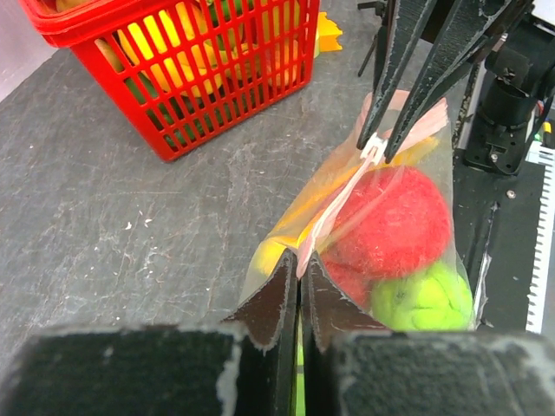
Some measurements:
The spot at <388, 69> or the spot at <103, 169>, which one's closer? the spot at <388, 69>
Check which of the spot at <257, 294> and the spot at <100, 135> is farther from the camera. the spot at <100, 135>
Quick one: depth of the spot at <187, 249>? approximately 46.3 centimetres
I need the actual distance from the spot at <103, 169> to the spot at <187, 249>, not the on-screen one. approximately 18.9 centimetres
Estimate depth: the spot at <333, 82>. approximately 58.2 centimetres
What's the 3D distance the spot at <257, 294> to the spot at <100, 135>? approximately 56.3 centimetres
